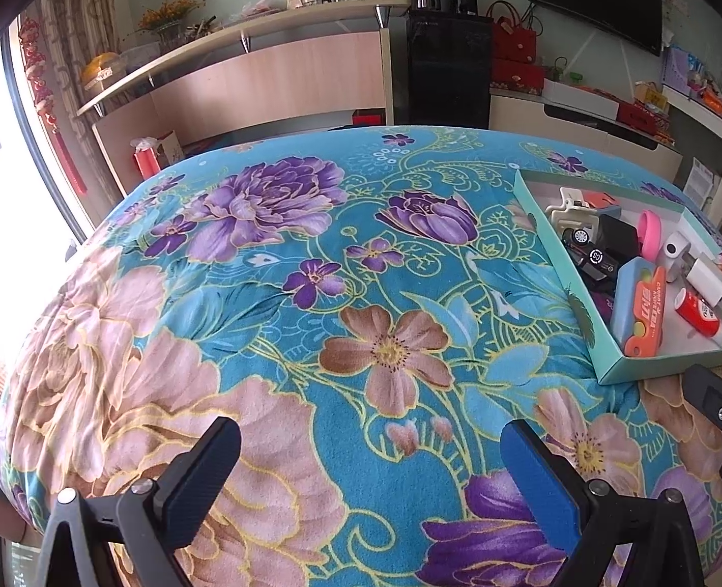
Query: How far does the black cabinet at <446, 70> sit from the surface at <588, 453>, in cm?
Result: 132 cm
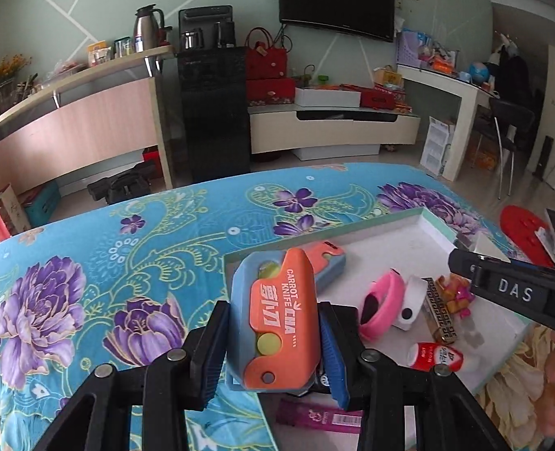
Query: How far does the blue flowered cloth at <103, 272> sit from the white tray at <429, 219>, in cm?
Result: 45 cm
